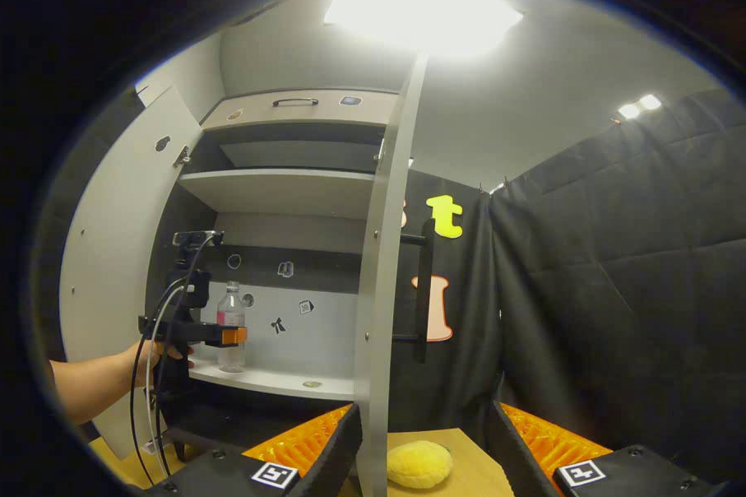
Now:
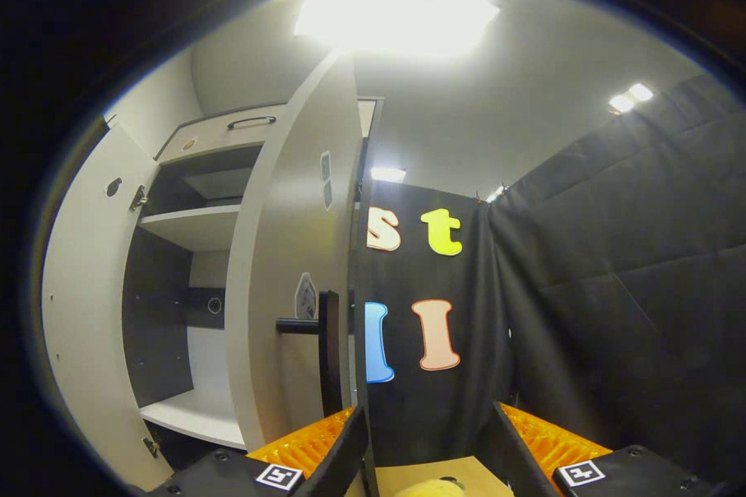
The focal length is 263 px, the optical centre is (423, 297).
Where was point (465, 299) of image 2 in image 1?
[462, 279]
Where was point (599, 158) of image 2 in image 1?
[595, 160]
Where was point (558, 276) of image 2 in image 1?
[547, 263]
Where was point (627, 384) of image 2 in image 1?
[605, 364]
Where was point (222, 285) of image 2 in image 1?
[245, 244]
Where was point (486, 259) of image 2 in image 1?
[483, 244]
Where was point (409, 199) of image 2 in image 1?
[416, 184]
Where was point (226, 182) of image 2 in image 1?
[256, 152]
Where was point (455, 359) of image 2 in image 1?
[447, 332]
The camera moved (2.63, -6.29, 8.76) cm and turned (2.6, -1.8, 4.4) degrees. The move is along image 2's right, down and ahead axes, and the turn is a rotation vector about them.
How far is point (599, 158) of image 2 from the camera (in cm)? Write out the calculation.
Match in image 1: (595, 160)
Lens distortion: too large to triangulate
Depth by eye ~ 66.0 cm
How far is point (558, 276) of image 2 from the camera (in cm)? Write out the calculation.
Match in image 1: (547, 263)
Lens distortion: too large to triangulate
Depth by eye ~ 86.5 cm
